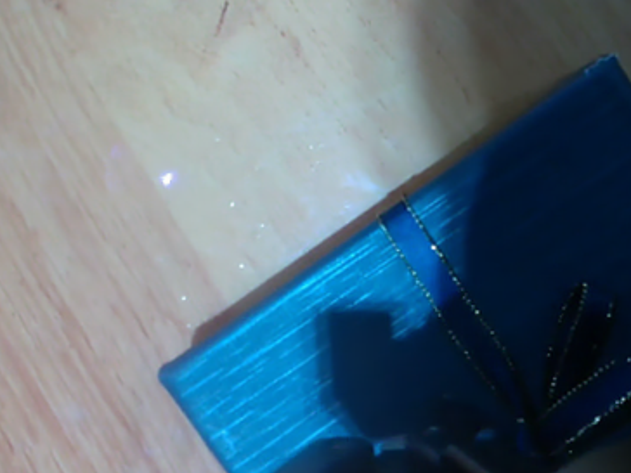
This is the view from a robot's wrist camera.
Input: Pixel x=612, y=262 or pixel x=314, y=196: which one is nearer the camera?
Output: Pixel x=612, y=262
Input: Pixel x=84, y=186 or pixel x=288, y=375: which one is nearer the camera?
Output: Pixel x=288, y=375
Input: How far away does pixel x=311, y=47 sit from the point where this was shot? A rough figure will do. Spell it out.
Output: Twenty-four centimetres
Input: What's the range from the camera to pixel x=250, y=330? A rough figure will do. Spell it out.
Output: Twenty-two centimetres
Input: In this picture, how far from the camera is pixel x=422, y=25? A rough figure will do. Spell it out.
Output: Twenty-four centimetres
